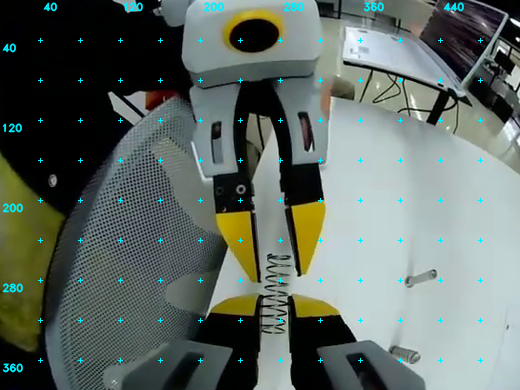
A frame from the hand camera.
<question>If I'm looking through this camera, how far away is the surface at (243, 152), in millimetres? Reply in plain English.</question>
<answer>I'd estimate 122 millimeters.</answer>
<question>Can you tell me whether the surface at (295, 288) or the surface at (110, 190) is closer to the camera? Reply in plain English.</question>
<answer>The surface at (110, 190) is nearer the lens.</answer>
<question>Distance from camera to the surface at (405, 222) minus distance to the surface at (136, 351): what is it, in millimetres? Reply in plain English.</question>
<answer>About 81 millimeters further away.</answer>
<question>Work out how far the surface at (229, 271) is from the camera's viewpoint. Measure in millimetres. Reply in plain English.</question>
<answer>It's roughly 246 millimeters from the lens.</answer>
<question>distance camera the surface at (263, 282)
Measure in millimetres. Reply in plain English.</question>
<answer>Somewhere near 233 millimeters.</answer>
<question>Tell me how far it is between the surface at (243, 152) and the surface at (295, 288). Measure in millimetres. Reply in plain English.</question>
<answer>Close to 180 millimeters.</answer>
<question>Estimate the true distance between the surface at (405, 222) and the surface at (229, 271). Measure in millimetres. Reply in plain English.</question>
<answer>Somewhere around 265 millimeters.</answer>
